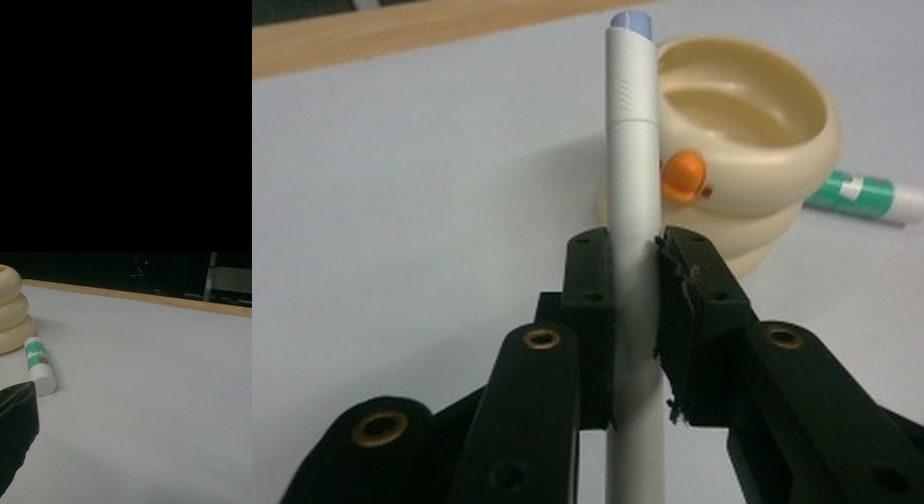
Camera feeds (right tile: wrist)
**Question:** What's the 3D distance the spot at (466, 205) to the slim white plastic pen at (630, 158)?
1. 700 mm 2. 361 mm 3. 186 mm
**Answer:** 3. 186 mm

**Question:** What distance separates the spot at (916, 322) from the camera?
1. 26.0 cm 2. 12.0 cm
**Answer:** 1. 26.0 cm

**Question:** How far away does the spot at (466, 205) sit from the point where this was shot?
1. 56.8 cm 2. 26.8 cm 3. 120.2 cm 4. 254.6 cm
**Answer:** 2. 26.8 cm

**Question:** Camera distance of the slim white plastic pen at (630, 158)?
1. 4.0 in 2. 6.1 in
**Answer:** 1. 4.0 in

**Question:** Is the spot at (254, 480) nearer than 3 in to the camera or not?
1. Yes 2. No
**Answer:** 2. No

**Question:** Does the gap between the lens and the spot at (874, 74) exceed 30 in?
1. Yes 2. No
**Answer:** 2. No

